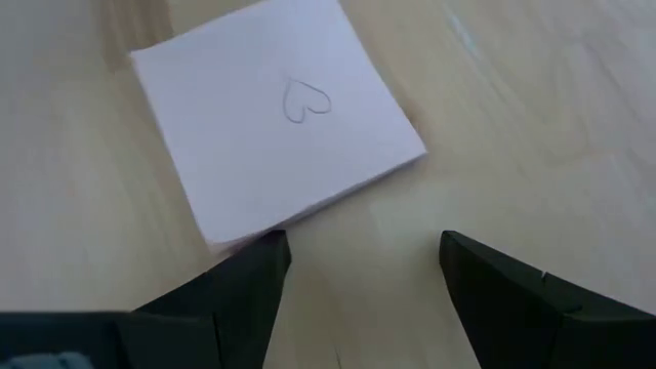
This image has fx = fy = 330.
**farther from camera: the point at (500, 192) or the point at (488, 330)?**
point at (500, 192)

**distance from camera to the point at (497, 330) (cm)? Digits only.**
7.5

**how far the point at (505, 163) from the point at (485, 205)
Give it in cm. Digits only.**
1.8

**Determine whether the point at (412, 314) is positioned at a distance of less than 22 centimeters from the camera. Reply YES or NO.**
YES.

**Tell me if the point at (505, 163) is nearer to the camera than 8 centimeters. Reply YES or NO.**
NO.

